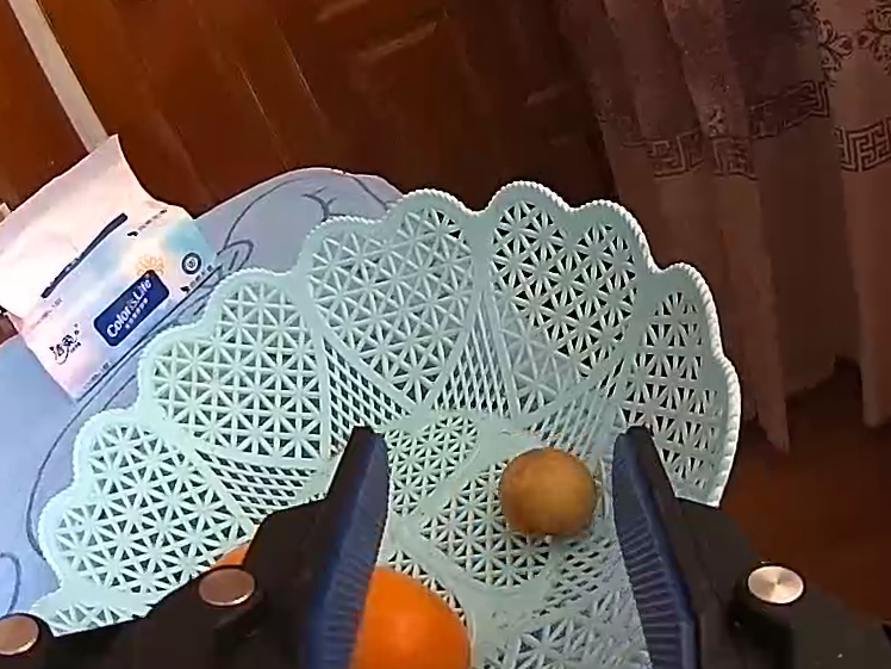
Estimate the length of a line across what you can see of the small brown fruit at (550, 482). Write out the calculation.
True span ≈ 2.6 cm
Endpoints: (538, 538), (558, 447)
Span in pixels = √((558 − 538)² + (538 − 447)²) = 93 px
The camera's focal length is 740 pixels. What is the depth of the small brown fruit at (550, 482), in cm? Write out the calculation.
Depth = focal length × true span ÷ span in pixels = 740 × 2.6 ÷ 93 = 20.7 cm
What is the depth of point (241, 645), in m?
0.070
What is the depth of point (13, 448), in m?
0.347
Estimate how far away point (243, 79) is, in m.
1.100
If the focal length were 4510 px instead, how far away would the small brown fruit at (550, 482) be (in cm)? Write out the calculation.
Depth = focal length × true span ÷ span in pixels = 4510 × 2.6 ÷ 93 = 126.1 cm
